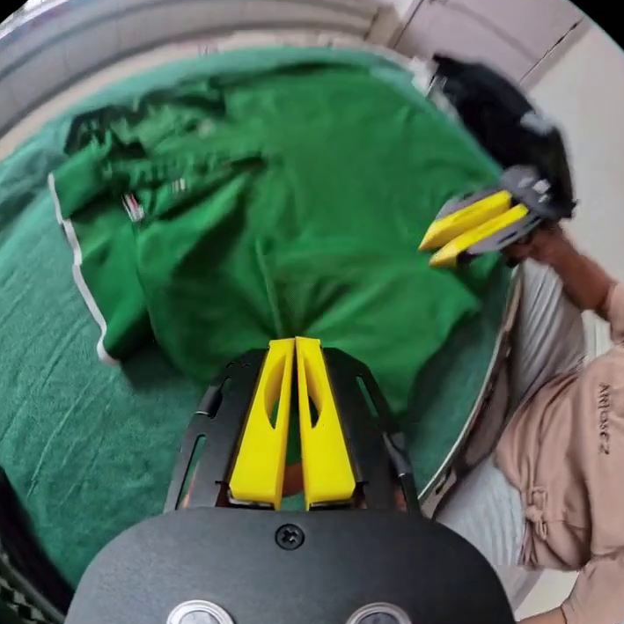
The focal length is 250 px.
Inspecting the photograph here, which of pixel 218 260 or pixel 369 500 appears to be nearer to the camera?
pixel 369 500

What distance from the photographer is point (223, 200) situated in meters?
0.247

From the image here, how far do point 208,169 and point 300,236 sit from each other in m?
0.143

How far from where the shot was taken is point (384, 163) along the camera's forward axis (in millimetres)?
378

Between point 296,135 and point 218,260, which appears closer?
point 218,260

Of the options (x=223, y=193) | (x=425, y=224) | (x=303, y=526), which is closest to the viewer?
(x=303, y=526)

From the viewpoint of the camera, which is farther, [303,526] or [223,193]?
[223,193]

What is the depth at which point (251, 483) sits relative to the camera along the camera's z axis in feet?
0.186

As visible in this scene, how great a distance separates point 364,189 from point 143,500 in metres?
0.457

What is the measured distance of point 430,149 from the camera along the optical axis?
45.4 centimetres

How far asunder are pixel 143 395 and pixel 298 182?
0.301m

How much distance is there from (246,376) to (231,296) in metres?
0.135

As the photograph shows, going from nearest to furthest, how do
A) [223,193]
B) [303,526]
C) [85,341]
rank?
[303,526]
[85,341]
[223,193]

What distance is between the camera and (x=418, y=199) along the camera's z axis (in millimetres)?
373

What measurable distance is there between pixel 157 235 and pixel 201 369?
0.450 ft

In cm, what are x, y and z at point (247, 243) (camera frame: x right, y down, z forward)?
(-6.4, -7.1, 24.4)

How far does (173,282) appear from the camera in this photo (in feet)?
0.640

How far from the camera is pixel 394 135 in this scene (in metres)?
0.428

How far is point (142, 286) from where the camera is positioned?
190 millimetres

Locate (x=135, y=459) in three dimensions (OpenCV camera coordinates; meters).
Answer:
(-0.160, 0.128, 0.161)

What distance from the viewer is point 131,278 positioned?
20.1 centimetres

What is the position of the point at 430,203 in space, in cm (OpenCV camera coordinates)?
(20.1, -18.8, 38.0)

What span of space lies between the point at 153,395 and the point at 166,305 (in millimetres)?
82
